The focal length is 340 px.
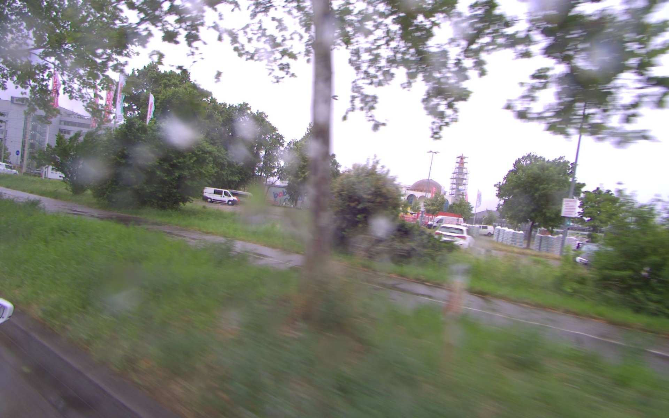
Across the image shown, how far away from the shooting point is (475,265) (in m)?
10.4

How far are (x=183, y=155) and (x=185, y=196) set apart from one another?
2292 millimetres

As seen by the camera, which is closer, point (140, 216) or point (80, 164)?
point (140, 216)

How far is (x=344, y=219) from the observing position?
12828mm

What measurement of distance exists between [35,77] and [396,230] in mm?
16795

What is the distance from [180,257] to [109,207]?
51.8 feet

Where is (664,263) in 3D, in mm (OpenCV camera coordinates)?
(7611, 1013, 7969)

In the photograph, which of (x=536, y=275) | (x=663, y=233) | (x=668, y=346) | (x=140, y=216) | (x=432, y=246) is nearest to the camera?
(x=668, y=346)

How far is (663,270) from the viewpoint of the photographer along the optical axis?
8.19 meters

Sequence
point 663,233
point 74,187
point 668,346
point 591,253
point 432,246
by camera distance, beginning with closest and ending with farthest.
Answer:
point 668,346, point 663,233, point 591,253, point 432,246, point 74,187

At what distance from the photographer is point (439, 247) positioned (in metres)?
11.3

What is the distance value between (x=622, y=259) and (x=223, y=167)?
52055mm

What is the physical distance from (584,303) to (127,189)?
1931 centimetres

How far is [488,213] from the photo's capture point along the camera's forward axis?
6794 cm

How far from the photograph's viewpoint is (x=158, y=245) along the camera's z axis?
6.38m

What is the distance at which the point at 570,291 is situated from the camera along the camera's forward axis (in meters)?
8.43

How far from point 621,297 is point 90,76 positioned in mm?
11391

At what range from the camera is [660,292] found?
25.6 feet

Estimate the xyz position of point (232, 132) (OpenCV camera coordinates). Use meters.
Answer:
(-23.98, -19.26, 79.70)

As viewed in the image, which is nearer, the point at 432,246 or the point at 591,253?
the point at 591,253

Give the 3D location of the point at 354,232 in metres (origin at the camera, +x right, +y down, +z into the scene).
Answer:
(0.65, 0.48, 11.94)

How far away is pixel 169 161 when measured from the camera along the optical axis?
61.0 feet

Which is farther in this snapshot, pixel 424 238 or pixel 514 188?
pixel 514 188
